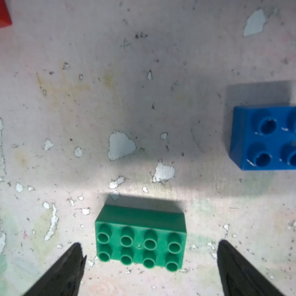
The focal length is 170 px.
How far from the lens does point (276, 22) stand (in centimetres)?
9.1

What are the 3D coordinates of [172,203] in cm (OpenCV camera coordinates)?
(1.9, 4.0, 12.7)

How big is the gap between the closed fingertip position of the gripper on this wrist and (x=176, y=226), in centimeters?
3.1

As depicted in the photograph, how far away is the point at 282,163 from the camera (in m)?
0.092

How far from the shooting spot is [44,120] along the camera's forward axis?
0.119 metres

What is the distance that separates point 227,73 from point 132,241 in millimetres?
115

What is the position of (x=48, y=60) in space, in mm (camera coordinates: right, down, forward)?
(-64, -52, 108)

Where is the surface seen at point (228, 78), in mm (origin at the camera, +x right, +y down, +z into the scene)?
(47, -38, 100)

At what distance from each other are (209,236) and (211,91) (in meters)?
0.103

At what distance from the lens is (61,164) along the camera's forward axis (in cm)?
12.8

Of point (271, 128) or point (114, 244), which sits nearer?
point (271, 128)

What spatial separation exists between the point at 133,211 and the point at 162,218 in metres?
0.023

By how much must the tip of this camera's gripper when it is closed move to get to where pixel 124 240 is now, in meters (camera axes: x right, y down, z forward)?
(-0.017, 0.008, 0.022)

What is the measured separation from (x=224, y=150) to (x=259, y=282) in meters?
0.068

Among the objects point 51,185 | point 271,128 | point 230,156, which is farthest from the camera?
point 51,185

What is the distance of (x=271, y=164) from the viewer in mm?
91

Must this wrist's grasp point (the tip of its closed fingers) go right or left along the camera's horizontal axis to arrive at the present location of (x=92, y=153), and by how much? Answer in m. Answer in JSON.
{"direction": "left", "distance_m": 0.041}

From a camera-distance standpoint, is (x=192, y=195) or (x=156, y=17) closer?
(x=156, y=17)

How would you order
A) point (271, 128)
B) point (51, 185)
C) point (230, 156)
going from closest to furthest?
1. point (271, 128)
2. point (230, 156)
3. point (51, 185)

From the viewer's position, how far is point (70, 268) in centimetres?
7.7

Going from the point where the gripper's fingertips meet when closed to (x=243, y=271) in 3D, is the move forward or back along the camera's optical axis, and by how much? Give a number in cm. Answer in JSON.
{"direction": "back", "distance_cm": 2.5}

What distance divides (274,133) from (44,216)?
0.178m

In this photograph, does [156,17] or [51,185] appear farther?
[51,185]

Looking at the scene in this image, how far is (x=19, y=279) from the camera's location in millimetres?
172

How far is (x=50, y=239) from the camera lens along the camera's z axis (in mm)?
151

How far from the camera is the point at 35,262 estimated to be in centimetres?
16.2

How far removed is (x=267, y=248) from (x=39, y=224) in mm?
192
